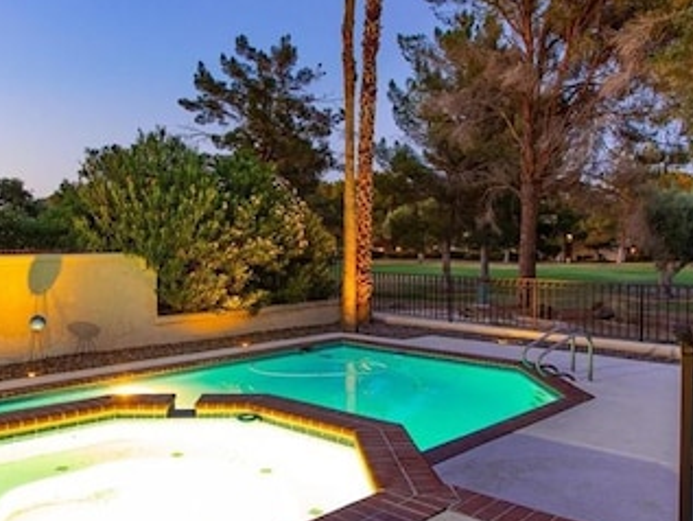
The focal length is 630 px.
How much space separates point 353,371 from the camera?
9929 mm

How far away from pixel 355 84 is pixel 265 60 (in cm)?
1186

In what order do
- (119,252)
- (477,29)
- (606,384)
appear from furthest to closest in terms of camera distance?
1. (477,29)
2. (119,252)
3. (606,384)

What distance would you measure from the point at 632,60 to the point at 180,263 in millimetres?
10160

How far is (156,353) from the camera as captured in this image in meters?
10.0

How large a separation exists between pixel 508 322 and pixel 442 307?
3569 millimetres

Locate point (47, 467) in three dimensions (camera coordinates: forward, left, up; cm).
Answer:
(573, 280, -192)

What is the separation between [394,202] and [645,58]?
31.2ft

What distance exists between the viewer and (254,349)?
10.4 meters

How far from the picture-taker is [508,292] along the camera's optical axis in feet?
65.9

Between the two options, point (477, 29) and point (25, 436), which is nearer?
point (25, 436)

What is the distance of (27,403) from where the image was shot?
728 cm

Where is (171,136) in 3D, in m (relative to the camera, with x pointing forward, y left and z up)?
(11.52, 3.24, 2.28)

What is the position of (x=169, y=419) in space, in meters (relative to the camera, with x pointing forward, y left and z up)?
(6.51, 1.86, -1.65)

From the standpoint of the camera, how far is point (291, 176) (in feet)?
77.5

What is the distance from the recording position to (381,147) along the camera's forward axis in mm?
20861

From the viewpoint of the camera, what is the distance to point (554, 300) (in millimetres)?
16978

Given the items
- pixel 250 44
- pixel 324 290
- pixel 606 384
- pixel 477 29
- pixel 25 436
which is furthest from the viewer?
pixel 250 44

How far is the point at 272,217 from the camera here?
1179 cm

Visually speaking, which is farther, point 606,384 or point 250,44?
point 250,44

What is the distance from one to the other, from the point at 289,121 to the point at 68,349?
1565 cm

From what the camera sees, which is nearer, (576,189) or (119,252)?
(119,252)

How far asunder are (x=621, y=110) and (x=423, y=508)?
44.1 feet
